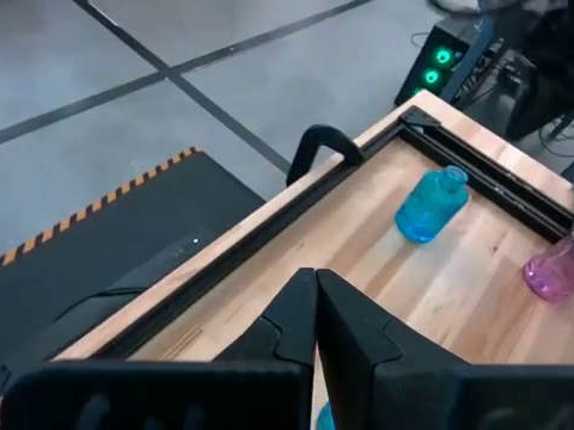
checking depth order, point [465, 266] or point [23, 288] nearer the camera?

point [465, 266]

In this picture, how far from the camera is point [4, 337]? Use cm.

109.5

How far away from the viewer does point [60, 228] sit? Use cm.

135.3

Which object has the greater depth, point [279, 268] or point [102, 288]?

point [102, 288]

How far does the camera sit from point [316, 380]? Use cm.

39.5

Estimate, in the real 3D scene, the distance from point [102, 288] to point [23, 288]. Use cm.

23.0

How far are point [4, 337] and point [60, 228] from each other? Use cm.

40.0

